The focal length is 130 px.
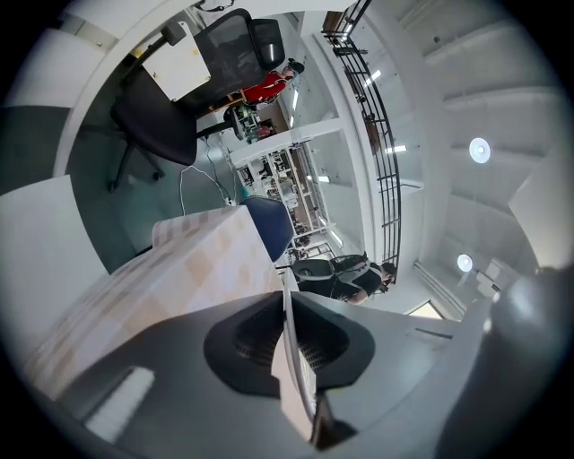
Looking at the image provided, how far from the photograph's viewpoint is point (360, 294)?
1.167m

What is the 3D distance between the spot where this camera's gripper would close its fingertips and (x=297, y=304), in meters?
0.022

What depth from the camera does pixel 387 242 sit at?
341.7 cm

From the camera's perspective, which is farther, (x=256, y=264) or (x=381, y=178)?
(x=381, y=178)

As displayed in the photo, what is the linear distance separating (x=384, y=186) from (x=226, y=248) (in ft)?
12.464

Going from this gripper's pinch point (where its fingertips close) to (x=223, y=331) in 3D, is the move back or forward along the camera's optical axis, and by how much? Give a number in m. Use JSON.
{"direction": "back", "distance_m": 0.058}

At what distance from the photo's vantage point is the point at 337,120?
2.096 metres

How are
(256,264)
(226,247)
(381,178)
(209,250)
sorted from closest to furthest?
(209,250)
(226,247)
(256,264)
(381,178)

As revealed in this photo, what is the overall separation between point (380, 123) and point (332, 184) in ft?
7.225

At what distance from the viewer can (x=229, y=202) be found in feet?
5.972

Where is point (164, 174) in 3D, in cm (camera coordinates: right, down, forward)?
(-92.0, -39.5, 77.7)

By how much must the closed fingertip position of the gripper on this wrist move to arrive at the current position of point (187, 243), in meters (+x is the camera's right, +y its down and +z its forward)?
(-0.121, -0.034, 0.024)

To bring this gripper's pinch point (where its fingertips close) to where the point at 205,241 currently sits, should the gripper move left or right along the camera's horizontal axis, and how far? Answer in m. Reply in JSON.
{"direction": "left", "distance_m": 0.100}

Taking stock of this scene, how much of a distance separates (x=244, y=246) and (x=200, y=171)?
154.1 cm

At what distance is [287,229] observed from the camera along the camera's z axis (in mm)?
878

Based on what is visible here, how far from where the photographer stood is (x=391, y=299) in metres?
3.563

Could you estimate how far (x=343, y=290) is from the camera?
124.1cm

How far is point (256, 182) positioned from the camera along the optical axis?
9.457 feet

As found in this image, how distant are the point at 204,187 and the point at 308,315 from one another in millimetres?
1624

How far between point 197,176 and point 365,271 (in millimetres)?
1995

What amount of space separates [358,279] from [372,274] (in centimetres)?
17.0

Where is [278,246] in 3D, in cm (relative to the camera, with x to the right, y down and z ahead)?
(-5.3, 12.9, 85.0)

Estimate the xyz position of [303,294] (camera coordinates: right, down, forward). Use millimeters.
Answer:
(12, 50, 93)

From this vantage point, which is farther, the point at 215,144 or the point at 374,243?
the point at 374,243

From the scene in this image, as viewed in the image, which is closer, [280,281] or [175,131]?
[280,281]

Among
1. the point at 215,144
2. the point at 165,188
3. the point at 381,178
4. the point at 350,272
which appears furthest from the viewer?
the point at 381,178

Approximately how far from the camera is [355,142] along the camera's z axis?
2.263 meters
